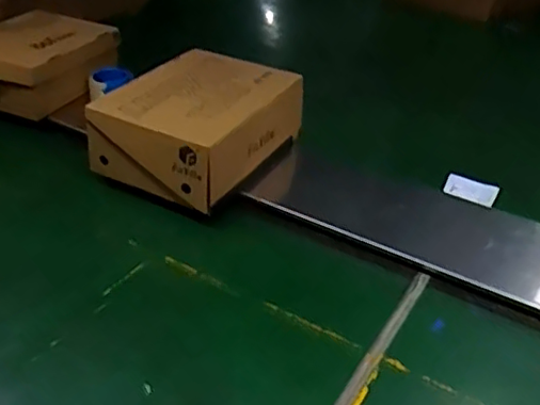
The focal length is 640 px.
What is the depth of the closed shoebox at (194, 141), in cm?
121.2
